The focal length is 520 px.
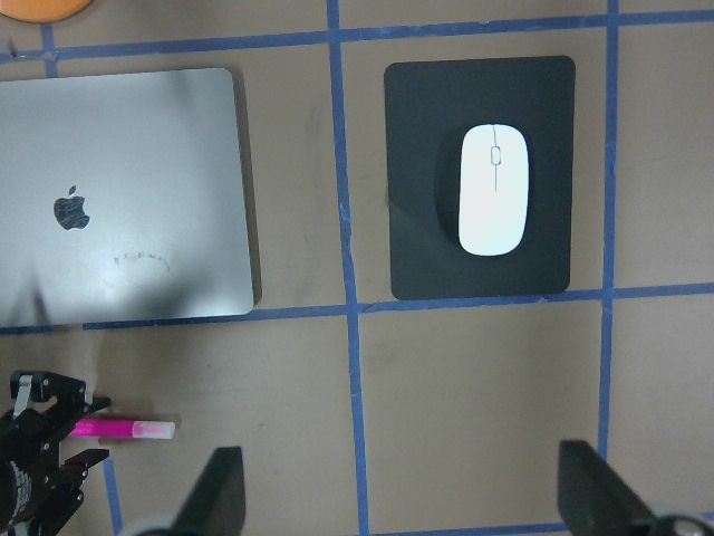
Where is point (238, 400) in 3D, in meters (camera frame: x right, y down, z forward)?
(-0.116, 0.127, 0.498)

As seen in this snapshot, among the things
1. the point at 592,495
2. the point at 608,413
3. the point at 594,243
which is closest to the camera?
the point at 592,495

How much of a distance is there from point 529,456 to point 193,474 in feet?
1.090

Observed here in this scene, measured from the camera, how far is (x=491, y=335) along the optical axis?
0.490 m

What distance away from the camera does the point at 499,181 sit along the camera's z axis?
1.443 feet

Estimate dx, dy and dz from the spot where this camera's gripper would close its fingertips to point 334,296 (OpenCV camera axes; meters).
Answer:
(-0.035, -0.031, 0.321)

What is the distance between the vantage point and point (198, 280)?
0.470m

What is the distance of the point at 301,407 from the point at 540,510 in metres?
0.264

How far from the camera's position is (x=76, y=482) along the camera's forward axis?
1.380 ft

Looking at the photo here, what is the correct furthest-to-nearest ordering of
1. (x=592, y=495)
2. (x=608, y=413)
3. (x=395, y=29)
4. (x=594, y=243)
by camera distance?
(x=608, y=413) > (x=594, y=243) > (x=395, y=29) > (x=592, y=495)

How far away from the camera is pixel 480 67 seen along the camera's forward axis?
445 millimetres

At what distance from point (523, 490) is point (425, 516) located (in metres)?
0.102

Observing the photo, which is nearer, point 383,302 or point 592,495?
point 592,495

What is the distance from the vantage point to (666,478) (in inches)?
20.44

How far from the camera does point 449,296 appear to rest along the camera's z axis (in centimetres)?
48.2

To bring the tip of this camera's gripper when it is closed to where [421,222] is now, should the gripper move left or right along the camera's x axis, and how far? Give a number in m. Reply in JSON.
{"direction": "right", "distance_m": 0.044}

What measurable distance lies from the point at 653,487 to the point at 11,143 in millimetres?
686

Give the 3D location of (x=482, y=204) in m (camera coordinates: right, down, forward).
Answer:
(0.105, -0.054, 0.444)

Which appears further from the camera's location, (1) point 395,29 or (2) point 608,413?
(2) point 608,413

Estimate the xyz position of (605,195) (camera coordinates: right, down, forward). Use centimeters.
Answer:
(22.1, -6.5, 46.7)

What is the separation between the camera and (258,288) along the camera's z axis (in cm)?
47.8

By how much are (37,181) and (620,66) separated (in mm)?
517

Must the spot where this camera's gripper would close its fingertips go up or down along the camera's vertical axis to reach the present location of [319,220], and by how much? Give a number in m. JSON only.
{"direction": "up", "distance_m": 0.100}

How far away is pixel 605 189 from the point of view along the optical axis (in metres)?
0.466

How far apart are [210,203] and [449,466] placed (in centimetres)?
34.0

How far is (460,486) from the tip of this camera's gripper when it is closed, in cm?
40.2
